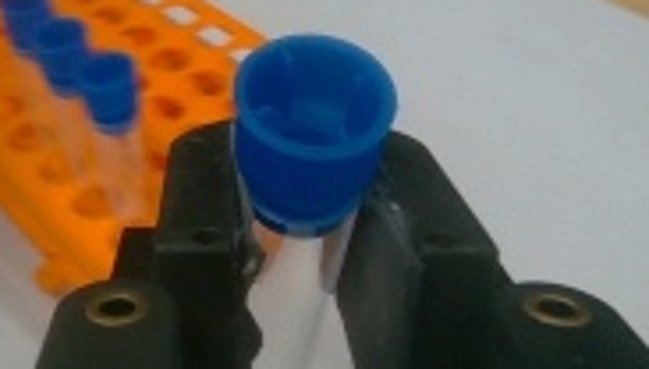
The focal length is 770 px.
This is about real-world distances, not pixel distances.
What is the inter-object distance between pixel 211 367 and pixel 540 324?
0.031 meters

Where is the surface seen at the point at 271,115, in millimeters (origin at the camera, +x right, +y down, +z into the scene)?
(-5, -7, 75)

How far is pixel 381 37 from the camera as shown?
16.02 inches

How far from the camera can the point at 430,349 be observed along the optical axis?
3.08 inches

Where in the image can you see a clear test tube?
[299,257]

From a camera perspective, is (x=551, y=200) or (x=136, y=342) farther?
(x=551, y=200)

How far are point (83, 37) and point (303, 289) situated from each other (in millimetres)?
140

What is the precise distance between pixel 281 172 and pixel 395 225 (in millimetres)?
16

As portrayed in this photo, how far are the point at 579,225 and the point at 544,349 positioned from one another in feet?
0.882

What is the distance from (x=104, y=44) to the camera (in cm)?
31.8

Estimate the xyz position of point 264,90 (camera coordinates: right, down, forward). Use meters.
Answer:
(-0.006, -0.009, 0.074)

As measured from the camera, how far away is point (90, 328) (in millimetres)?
65

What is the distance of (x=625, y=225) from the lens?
0.325 meters

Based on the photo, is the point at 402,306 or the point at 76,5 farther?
the point at 76,5

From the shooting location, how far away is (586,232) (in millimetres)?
321

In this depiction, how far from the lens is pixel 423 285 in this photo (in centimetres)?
7.5

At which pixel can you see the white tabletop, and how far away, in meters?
[569, 129], 0.362 meters

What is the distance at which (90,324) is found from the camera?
65mm
